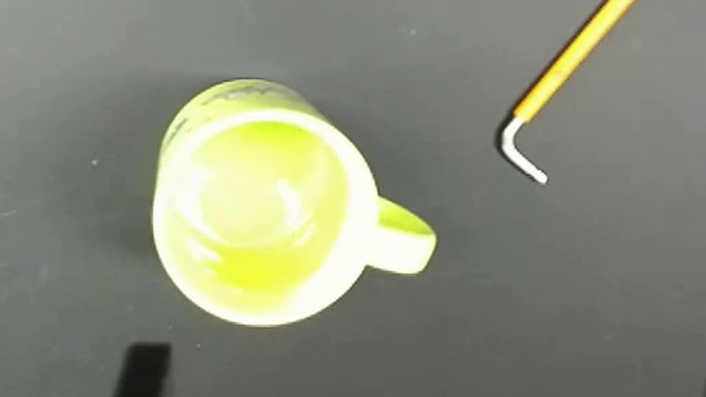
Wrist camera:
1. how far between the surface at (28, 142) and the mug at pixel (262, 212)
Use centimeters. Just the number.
11
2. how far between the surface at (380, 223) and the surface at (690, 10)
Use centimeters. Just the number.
20
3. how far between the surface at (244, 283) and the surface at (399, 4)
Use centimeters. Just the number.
15
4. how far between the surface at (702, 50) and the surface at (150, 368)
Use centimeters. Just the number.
42
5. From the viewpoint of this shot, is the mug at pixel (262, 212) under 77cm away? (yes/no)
Yes
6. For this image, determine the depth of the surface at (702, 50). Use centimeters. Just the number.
50
